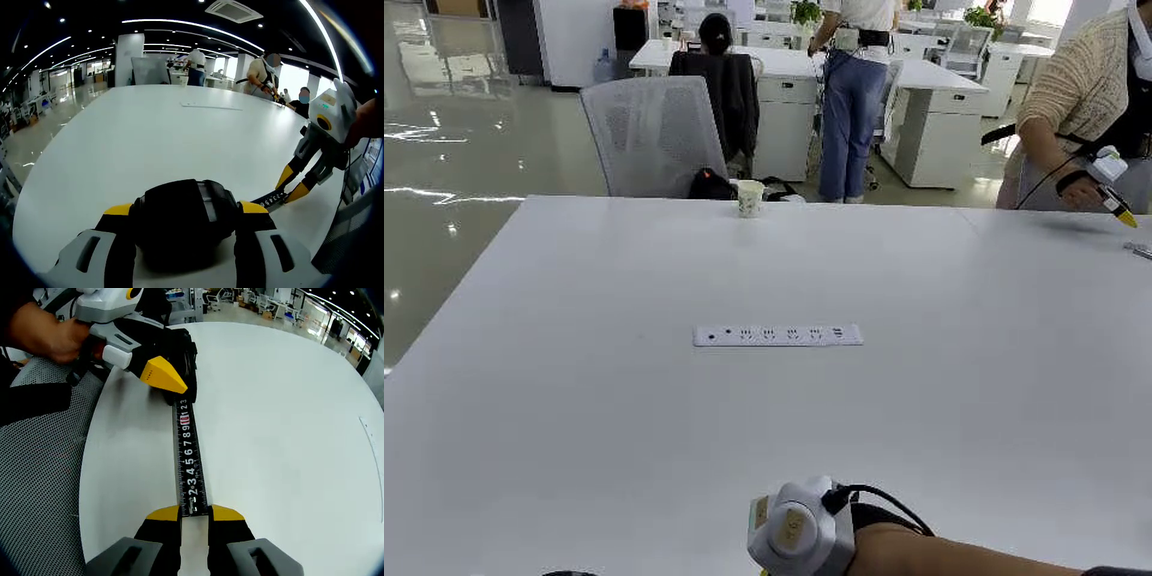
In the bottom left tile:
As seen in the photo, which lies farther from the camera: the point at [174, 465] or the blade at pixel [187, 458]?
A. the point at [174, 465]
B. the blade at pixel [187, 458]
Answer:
A
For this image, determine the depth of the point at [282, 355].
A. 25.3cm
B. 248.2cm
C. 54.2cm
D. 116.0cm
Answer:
A
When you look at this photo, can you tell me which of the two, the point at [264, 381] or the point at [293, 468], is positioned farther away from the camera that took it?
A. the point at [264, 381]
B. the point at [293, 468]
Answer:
A
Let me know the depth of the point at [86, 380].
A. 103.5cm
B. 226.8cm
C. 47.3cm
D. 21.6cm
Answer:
D
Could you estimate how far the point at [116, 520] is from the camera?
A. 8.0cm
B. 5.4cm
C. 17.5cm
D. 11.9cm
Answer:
D
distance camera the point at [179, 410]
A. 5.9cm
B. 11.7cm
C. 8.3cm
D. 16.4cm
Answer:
D
